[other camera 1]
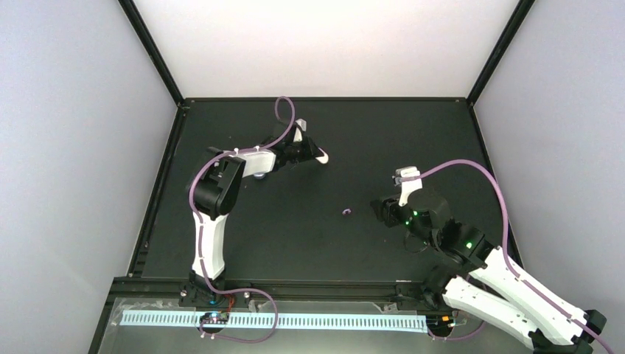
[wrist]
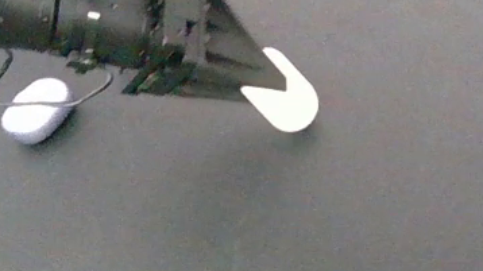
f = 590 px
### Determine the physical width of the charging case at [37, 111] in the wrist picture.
0.062 m.

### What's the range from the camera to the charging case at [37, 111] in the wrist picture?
0.475 m.

